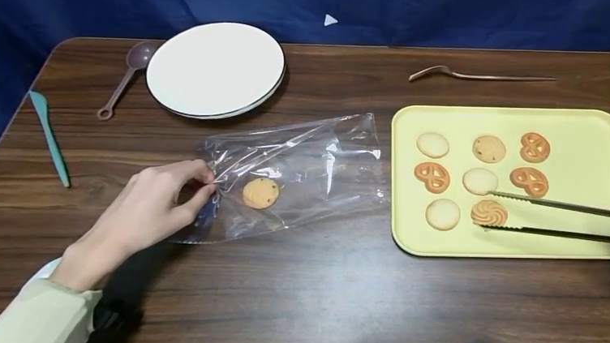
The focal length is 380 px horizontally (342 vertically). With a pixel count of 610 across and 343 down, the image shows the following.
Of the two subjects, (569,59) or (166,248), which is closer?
(166,248)

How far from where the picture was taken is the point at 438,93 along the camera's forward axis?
1.681 ft

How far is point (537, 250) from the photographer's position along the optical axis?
39.7cm

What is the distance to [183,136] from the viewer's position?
0.529m

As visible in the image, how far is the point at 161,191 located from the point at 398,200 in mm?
249

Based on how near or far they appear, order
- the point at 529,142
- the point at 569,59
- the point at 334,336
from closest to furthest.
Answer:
1. the point at 334,336
2. the point at 529,142
3. the point at 569,59

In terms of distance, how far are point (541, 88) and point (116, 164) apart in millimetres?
582

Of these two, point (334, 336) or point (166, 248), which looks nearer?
point (334, 336)

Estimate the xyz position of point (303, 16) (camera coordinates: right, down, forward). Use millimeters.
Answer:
(-1, -244, 545)

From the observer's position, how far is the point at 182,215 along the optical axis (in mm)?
408

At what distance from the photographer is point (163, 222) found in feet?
1.303

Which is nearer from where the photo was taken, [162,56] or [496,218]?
[496,218]

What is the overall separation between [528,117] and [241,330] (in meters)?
0.450

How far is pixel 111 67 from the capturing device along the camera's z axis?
0.609 meters

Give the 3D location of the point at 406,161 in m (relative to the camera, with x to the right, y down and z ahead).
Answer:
(0.128, -0.014, 0.466)

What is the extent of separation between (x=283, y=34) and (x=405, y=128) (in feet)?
0.816

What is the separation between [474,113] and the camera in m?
0.484

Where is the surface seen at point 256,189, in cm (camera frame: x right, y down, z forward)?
(-5.5, 2.3, 47.5)

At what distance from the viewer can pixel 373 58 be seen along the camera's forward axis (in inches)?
21.98

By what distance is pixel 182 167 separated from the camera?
409 millimetres

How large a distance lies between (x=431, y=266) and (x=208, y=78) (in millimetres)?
385

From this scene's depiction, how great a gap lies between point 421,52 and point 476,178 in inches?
9.57

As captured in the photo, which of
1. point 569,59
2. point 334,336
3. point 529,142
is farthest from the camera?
point 569,59
